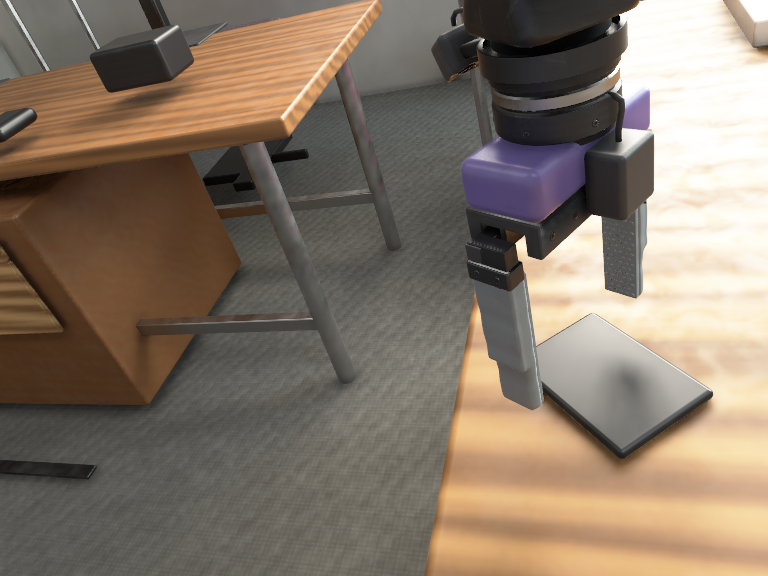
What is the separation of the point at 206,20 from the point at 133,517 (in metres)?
2.616

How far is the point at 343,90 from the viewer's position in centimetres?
168.9

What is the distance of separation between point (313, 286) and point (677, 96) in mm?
868

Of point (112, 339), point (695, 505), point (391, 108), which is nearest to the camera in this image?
point (695, 505)

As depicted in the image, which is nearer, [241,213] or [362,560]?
[362,560]

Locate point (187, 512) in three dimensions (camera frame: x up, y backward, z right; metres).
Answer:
(-0.508, -1.387, -0.445)

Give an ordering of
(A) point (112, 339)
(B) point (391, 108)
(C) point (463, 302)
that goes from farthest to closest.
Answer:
(B) point (391, 108)
(C) point (463, 302)
(A) point (112, 339)

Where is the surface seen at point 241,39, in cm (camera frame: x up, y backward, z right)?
(66.3, -163.5, -38.0)

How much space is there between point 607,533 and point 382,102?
2.956 m

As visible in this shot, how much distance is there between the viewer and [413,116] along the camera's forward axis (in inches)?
112.29

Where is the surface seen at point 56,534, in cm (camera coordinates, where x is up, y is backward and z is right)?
(-57.7, -143.4, -76.6)

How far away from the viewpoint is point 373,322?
5.735 feet

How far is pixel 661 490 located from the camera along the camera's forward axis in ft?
1.170

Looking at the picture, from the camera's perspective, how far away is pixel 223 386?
169.6 centimetres

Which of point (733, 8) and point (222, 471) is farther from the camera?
point (222, 471)

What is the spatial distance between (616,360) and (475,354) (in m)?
0.105

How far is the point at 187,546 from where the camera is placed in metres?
1.316

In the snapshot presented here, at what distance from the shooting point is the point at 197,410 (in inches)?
64.79

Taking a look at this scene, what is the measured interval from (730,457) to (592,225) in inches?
10.42

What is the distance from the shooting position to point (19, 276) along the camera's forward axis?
55.37 inches

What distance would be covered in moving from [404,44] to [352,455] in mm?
2271

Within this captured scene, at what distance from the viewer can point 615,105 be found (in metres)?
0.292

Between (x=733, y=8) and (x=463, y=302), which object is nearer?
(x=733, y=8)
